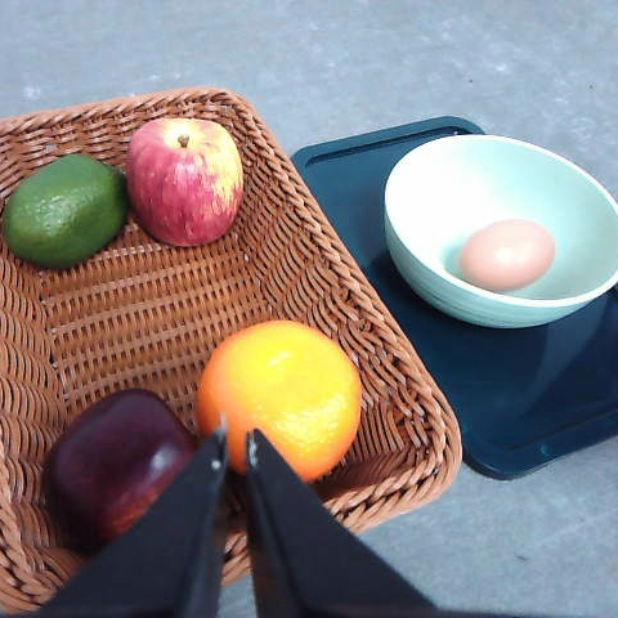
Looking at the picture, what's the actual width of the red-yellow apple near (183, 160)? Something like 67 millimetres.
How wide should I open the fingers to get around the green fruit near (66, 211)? 53 millimetres, roughly.
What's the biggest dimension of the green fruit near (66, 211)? Probably 78 millimetres.
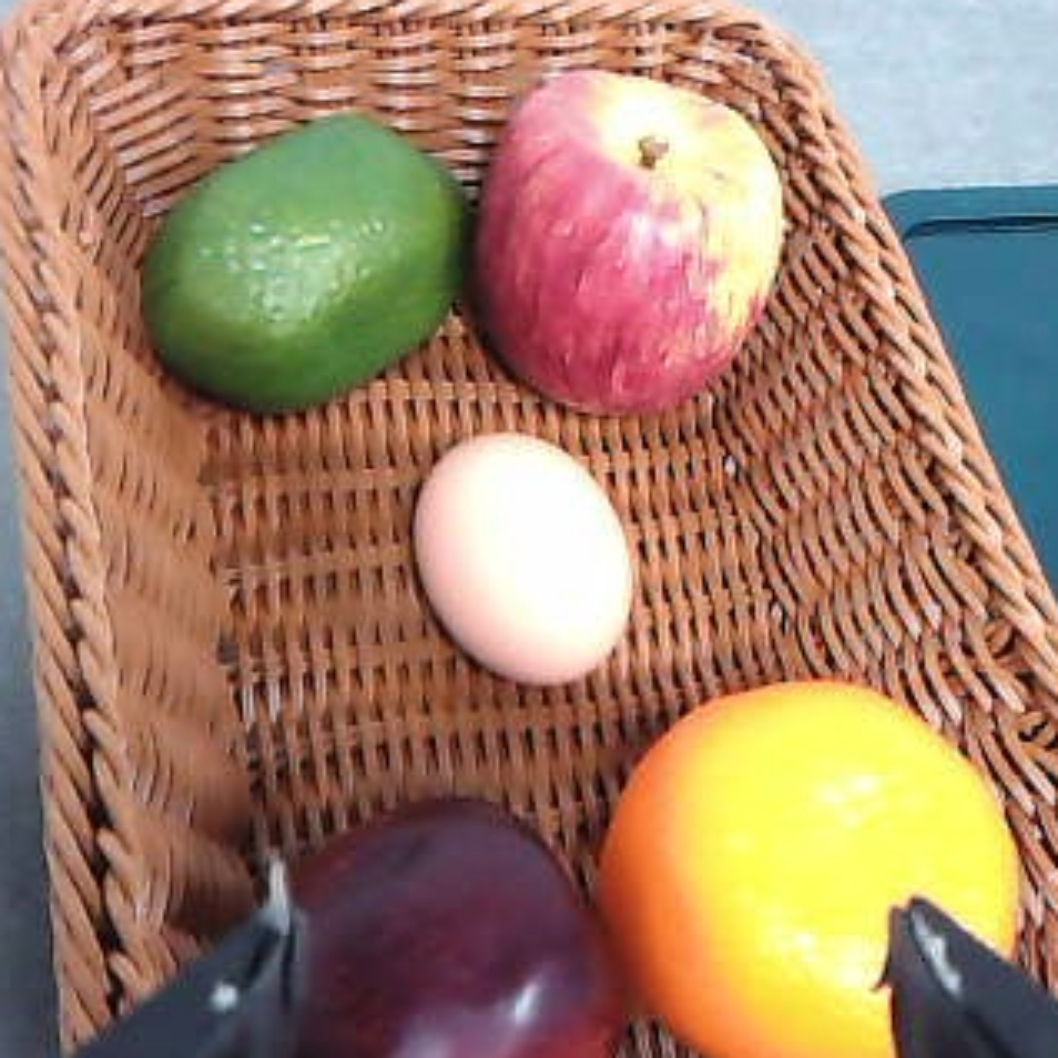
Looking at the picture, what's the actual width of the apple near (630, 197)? Something like 67 millimetres.
